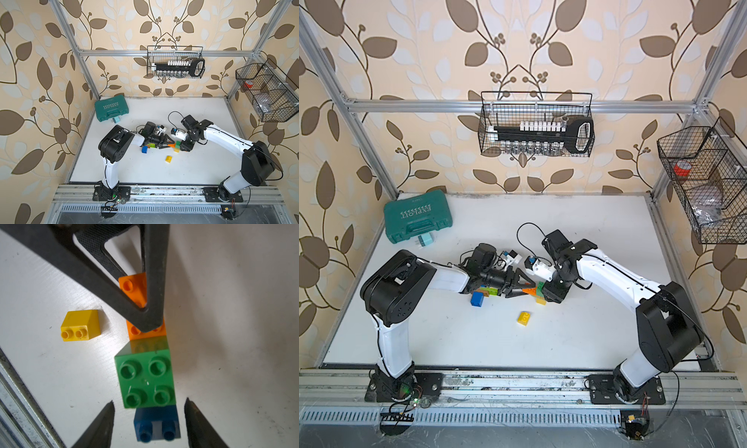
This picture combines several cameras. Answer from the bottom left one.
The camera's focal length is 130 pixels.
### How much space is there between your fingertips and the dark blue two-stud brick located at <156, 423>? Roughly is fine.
1 cm.

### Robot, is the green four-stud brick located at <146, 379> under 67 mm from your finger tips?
Yes.

